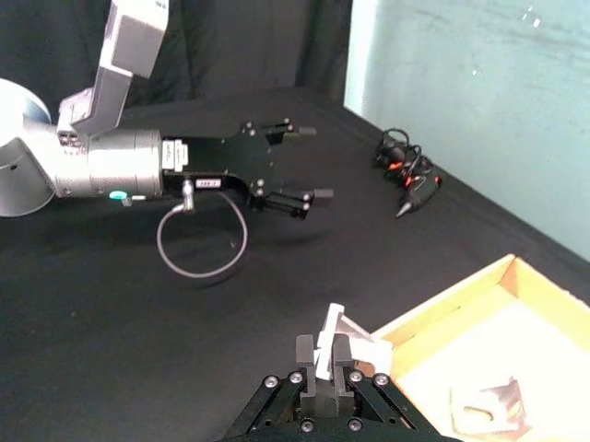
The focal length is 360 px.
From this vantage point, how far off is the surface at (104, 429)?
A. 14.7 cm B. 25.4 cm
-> B
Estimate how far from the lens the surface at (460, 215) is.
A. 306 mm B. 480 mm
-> B
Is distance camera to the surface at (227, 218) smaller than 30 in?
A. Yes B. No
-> A
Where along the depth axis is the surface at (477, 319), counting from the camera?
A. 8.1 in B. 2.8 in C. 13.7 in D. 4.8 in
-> C
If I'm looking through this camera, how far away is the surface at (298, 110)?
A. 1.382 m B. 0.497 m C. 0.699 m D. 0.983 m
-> C
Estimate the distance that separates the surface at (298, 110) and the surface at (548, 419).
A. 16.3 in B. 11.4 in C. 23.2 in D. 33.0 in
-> C
